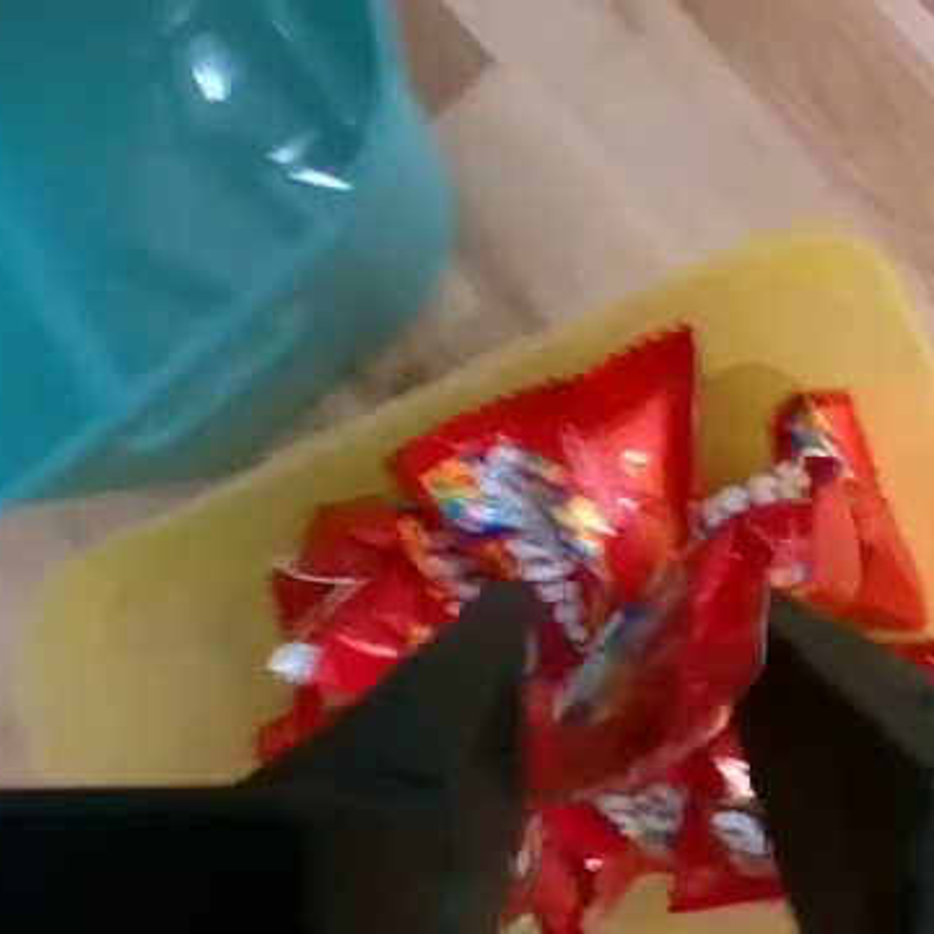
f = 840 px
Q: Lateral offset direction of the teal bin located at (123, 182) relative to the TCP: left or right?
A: Left.
